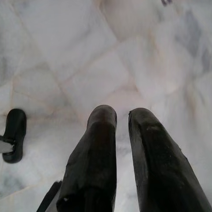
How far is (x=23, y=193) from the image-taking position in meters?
0.641

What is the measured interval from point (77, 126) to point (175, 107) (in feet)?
1.242

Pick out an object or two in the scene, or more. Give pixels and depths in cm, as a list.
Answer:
- marble floor (77, 66): 67.6 cm

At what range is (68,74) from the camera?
67.2 centimetres

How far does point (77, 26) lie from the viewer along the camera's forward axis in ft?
2.260

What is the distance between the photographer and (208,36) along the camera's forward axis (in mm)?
721

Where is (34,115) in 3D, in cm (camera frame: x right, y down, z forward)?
(-26.4, 3.4, 65.9)

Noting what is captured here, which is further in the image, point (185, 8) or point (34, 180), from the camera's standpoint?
point (185, 8)

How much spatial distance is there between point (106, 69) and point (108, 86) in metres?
0.065

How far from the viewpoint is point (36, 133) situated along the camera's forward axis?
0.655 m

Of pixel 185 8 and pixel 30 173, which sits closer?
pixel 30 173

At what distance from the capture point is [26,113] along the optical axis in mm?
658

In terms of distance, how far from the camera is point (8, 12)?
683 mm

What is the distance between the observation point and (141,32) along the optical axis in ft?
2.293

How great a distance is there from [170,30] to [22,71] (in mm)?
601

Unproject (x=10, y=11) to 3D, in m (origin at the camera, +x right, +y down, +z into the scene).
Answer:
(-0.368, -0.364, 0.683)

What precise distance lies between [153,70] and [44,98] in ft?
1.410
